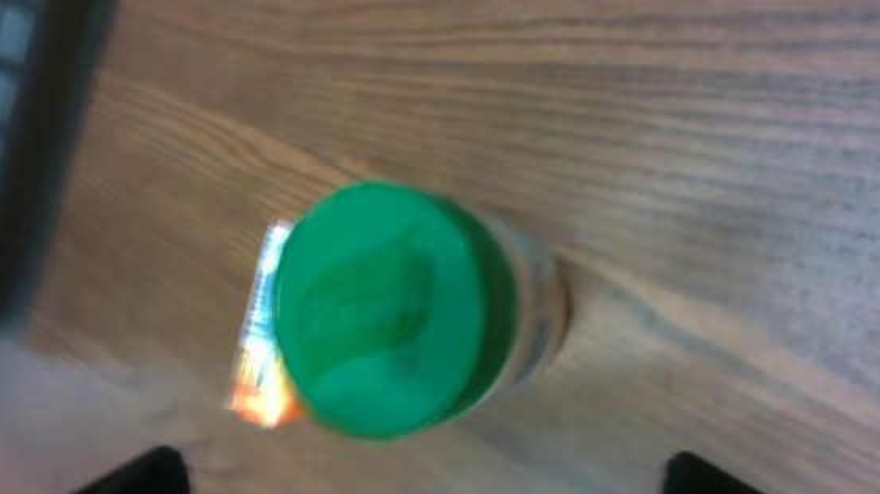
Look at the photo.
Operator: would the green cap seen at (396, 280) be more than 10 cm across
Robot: Nope
